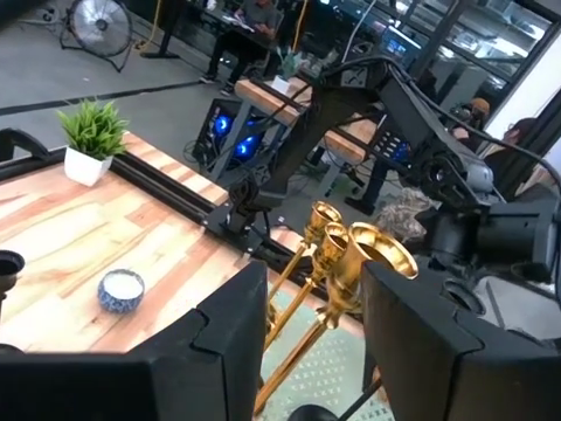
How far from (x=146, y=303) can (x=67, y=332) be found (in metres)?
0.12

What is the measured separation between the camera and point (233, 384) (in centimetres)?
6.5

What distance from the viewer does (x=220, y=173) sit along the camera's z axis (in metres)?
2.47

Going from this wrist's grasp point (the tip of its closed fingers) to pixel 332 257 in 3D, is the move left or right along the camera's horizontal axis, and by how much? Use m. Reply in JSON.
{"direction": "right", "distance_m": 0.026}

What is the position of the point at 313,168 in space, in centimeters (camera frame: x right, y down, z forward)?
(31.2, -38.8, 355.9)

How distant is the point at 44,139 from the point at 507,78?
4455mm

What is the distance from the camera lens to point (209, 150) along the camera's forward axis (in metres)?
2.96

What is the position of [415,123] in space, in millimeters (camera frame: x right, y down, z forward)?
(169, -109, 473)

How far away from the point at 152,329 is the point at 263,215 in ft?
1.26

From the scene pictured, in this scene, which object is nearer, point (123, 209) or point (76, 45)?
point (123, 209)

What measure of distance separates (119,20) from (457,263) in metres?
4.62

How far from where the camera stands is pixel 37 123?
2.68 meters

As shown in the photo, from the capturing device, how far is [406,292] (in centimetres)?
8.2

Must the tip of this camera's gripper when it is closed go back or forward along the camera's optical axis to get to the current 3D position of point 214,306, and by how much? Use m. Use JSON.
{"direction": "back", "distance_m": 0.035}

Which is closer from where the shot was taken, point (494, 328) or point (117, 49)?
point (494, 328)

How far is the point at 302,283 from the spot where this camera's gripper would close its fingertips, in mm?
726

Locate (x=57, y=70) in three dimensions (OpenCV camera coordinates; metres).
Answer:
(-2.107, -1.322, 3.566)

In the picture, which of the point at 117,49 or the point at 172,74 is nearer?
the point at 117,49

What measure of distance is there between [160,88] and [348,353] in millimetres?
4463

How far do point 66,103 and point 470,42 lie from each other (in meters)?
4.18

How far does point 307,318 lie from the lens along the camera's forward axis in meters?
0.53

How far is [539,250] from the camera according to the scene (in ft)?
1.13

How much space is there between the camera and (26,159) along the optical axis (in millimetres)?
738

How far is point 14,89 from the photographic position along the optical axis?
290.6cm

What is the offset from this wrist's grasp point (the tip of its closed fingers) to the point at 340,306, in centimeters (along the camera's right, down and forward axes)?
(1.5, 2.1, 5.3)

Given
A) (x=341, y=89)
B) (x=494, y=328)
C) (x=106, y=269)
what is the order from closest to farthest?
(x=494, y=328) < (x=341, y=89) < (x=106, y=269)

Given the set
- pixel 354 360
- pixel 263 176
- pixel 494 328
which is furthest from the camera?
pixel 263 176
